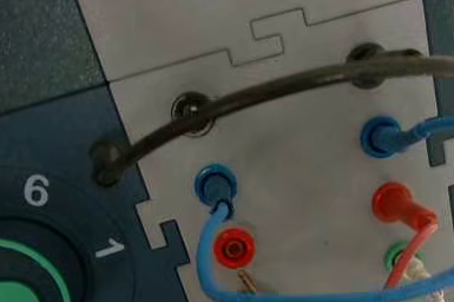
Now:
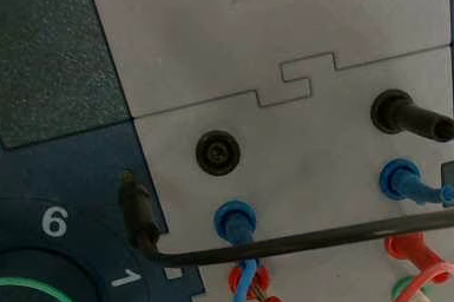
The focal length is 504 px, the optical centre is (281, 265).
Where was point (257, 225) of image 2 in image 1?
[238, 189]
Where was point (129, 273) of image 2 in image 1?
[112, 242]
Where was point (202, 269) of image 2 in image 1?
[185, 237]
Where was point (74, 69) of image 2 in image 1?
[49, 34]
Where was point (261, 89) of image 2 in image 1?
[233, 47]
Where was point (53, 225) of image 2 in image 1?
[35, 194]
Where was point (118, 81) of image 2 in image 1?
[92, 46]
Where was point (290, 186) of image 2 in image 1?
[269, 148]
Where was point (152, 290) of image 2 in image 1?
[136, 260]
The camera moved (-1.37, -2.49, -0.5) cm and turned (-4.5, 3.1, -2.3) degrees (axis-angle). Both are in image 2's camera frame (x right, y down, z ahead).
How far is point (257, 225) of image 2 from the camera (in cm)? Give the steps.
In image 1: (238, 189)
Lens distortion: small
With the camera's turn undone = (238, 189) rotated by (4.5, -3.1, 2.3) degrees = (213, 145)
Shift in y = 145 − 225 = -80 px
Pixels from centre = 145 − 265 = -120 px
Depth = (focal length × move down − pixels from centre × move ahead) ÷ shift = (504 × (-2.49) − (-120) × (-0.5)) ÷ (-80) = (-1254.96 − 60) ÷ (-80) = -1314.96 ÷ (-80) = 16.4 cm
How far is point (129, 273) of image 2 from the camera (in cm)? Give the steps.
In image 1: (112, 242)
Lens distortion: small
With the camera's turn undone = (112, 242) rotated by (4.5, -3.1, 2.3) degrees = (82, 194)
Shift in y = 194 − 273 = -79 px
Pixels from centre = 194 − 265 = -71 px
Depth = (focal length × move down − pixels from centre × move ahead) ÷ shift = (504 × (-2.49) − (-71) × (-0.5)) ÷ (-79) = (-1254.96 − 35.5) ÷ (-79) = -1290.46 ÷ (-79) = 16.3 cm
